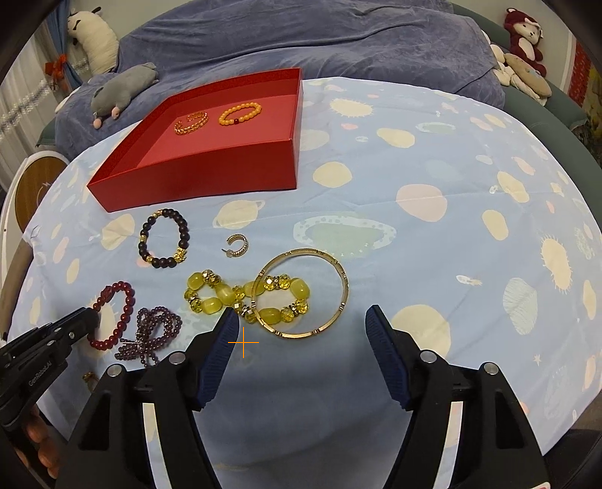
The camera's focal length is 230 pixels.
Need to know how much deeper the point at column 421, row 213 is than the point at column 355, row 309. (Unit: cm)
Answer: 3.3 cm
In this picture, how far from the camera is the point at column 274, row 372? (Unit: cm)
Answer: 11.9 cm
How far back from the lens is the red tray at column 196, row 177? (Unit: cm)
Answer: 17.5 cm
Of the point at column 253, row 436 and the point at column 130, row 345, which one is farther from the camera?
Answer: the point at column 130, row 345
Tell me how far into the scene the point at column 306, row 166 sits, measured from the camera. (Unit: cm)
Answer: 20.6 cm
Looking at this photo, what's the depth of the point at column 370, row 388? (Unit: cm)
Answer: 10.9 cm
